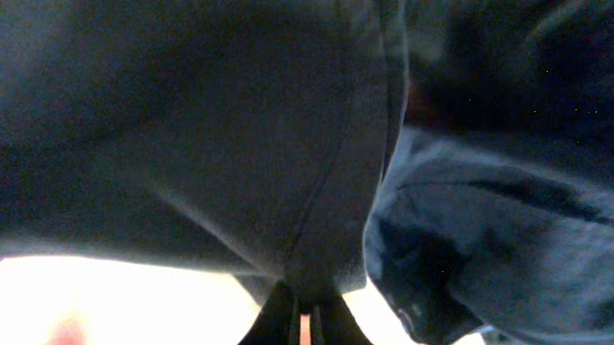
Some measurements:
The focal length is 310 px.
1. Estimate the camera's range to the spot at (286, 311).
The camera is separated from the spot at (286, 311) by 2.6 inches.
